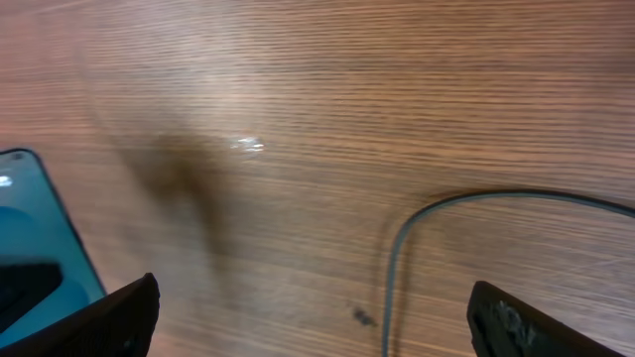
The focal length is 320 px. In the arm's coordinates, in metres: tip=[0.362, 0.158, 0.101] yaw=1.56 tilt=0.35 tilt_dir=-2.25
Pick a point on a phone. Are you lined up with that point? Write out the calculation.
Phone: pixel (38, 233)
Going straight down, the gripper lands at: (365, 198)
Error right in the image ≈ -0.177 m
Error up in the image ≈ -0.017 m
Image right, in the arm's axes = (cos(yaw), sin(yaw)) = (cos(1.56), sin(1.56)) = (0.011, 1.000)
Image up, in the arm's axes = (-sin(yaw), cos(yaw)) = (-1.000, 0.011)
Move = error right * image right + error up * image up = -0.177 * (0.011, 1.000) + (-0.017) * (-1.000, 0.011) = (0.015, -0.177) m
Target = tip + move = (0.362, 0.158) + (0.015, -0.177) = (0.377, -0.019) m
Length of the move = sqrt(0.015^2 + (-0.177)^2) = 0.178 m
Lined up (within 0.02 m)? 0.178 >= 0.02, so no
